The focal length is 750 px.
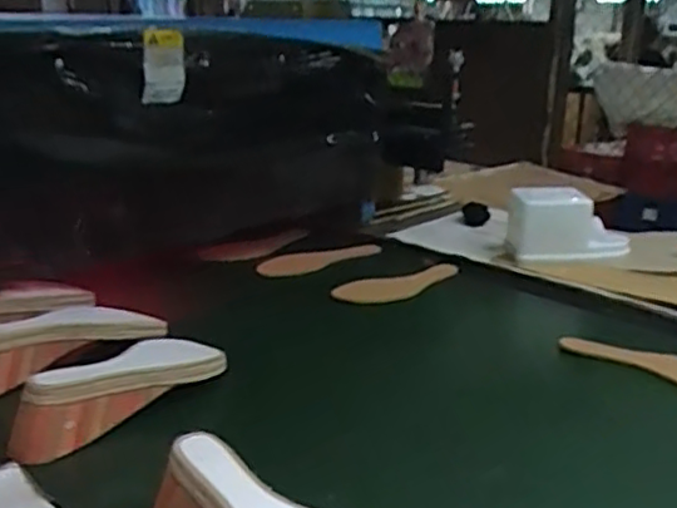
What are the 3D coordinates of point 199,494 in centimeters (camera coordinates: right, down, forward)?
(-9.9, 17.3, 54.0)

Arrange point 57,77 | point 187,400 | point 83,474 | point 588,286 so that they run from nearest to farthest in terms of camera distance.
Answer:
point 83,474
point 187,400
point 57,77
point 588,286

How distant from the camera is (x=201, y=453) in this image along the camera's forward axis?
0.579 m

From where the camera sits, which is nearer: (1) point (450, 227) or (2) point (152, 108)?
(2) point (152, 108)

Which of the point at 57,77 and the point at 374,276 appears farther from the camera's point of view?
the point at 374,276

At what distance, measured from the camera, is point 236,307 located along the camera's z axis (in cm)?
112.3

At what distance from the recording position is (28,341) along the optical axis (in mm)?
808

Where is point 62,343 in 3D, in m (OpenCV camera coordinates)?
(-0.305, 0.098, 0.829)

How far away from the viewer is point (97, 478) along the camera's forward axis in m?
0.688

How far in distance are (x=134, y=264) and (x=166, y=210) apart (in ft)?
0.456

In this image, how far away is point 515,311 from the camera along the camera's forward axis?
108.0 centimetres

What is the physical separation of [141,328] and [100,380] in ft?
0.622

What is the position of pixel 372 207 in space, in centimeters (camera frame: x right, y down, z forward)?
(6.4, -8.7, 140.9)

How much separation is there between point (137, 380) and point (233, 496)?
0.222 m

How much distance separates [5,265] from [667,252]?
0.989 m

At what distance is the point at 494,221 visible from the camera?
4.629 ft

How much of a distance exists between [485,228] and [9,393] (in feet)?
2.977

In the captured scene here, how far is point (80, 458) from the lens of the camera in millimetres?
690

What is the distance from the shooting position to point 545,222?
1.187m

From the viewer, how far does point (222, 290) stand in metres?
1.172

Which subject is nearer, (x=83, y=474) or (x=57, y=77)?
(x=83, y=474)

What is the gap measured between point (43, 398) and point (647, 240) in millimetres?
985

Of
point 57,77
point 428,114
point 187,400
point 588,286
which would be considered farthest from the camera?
point 428,114
